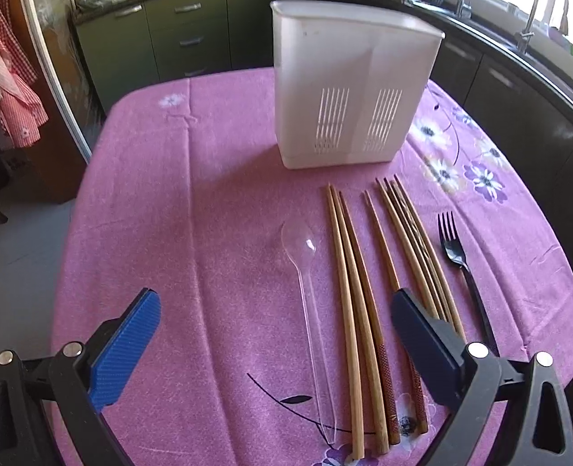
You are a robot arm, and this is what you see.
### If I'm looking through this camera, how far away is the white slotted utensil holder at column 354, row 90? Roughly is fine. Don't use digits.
Eight inches

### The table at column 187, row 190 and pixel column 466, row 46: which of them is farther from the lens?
Pixel column 466, row 46

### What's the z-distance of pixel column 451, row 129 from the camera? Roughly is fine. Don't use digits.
Fourteen inches

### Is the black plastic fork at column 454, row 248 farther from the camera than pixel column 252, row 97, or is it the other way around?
Pixel column 252, row 97

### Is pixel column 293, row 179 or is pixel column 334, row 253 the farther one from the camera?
Pixel column 293, row 179

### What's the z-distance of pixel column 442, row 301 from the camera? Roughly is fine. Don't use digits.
Eight inches

